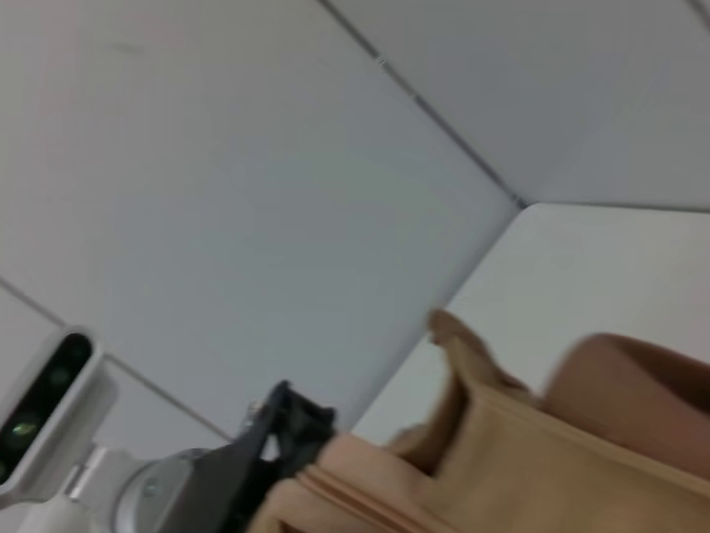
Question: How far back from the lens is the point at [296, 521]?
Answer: 207 millimetres.

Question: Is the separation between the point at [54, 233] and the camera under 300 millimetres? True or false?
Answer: False.

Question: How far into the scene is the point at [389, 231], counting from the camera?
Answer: 841 millimetres.

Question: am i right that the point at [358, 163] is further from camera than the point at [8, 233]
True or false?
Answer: True.

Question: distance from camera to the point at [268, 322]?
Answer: 808 millimetres.

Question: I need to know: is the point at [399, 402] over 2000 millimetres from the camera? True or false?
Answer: False.

